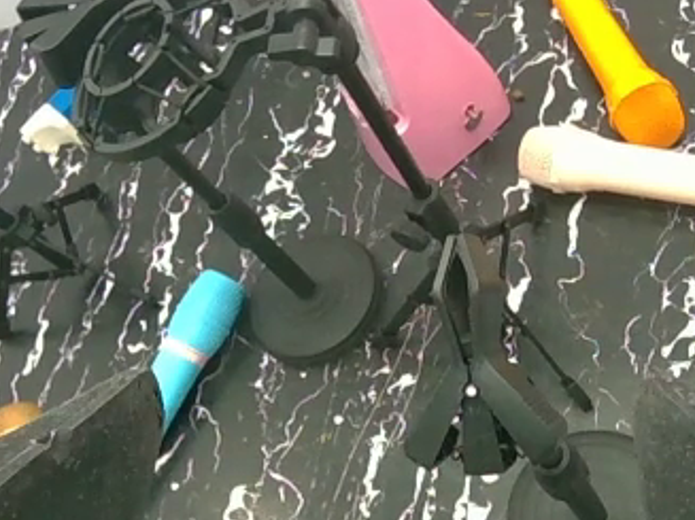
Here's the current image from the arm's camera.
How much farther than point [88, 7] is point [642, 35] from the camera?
Roughly 249 mm.

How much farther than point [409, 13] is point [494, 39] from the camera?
Roughly 146 mm.

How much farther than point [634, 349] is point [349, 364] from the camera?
Roughly 82 mm.

